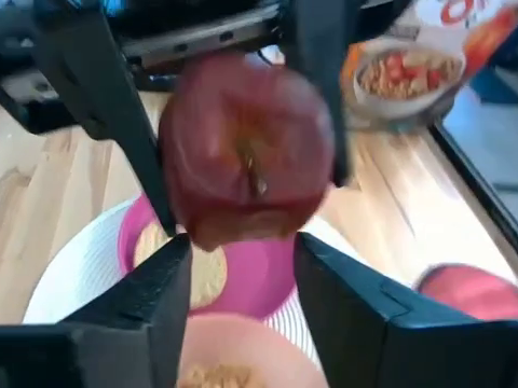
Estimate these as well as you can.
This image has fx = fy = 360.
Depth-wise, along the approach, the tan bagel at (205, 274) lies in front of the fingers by 209 millimetres.
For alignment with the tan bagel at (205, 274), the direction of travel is left.
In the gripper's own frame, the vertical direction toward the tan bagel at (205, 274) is down.
